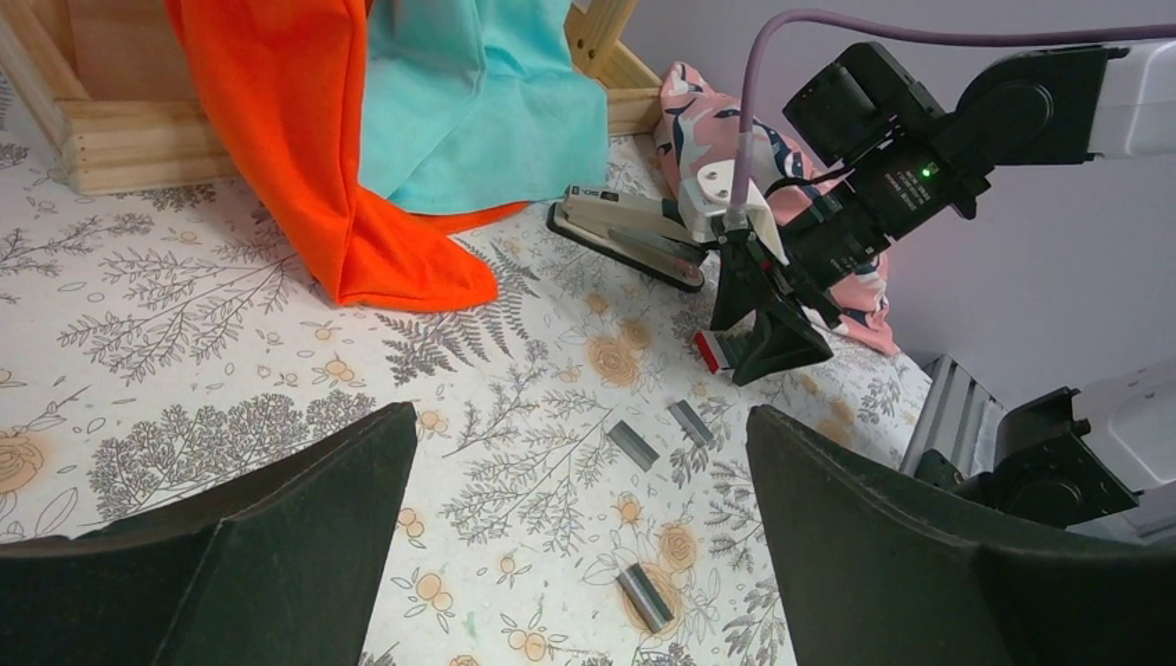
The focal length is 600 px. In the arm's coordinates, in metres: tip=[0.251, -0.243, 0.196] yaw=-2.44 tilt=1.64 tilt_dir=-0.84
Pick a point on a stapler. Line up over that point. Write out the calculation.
Stapler: at (631, 233)
Going straight down, the gripper lands at: (403, 640)
Error right in the image ≈ 0.116 m
Error up in the image ≈ 0.337 m
Image right, in the arm's axes = (cos(yaw), sin(yaw)) = (cos(-2.44), sin(-2.44)) = (-0.764, -0.645)
Image up, in the arm's axes = (-sin(yaw), cos(yaw)) = (0.645, -0.764)
Move = error right × image right + error up × image up = 0.116 × (-0.764, -0.645) + 0.337 × (0.645, -0.764) = (0.129, -0.332) m
New position = tip + move = (0.251, -0.243) + (0.129, -0.332) = (0.380, -0.575) m
Length of the move = √(0.129² + (-0.332)²) = 0.356 m
Lined up to begin with (within 0.02 m)? 0.356 ≥ 0.02, so no
